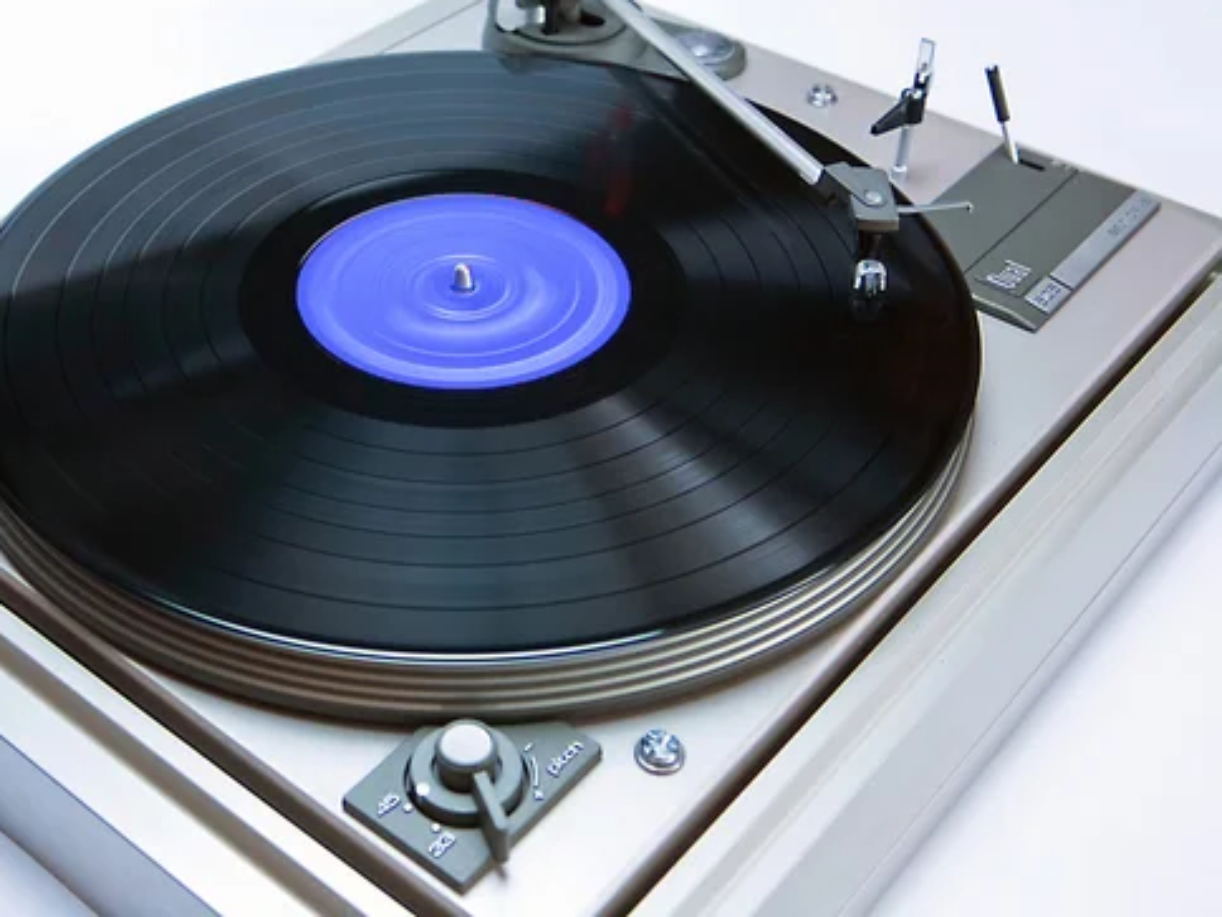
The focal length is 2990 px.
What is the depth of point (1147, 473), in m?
0.936
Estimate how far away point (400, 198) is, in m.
0.968
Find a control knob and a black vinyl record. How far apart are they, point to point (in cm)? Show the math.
Control knob: at (468, 781), depth ≈ 77.6 cm
Black vinyl record: at (412, 478), depth ≈ 83.9 cm
Gap in the image plane ≈ 7.9 cm
Depth gap = 83.9 - 77.6 = 6.3 cm
Straight-line distance = √(gap in the image plane² + depth gap²) = √(7.9² + 6.3²) = 10.1 cm
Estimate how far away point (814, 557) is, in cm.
82.1
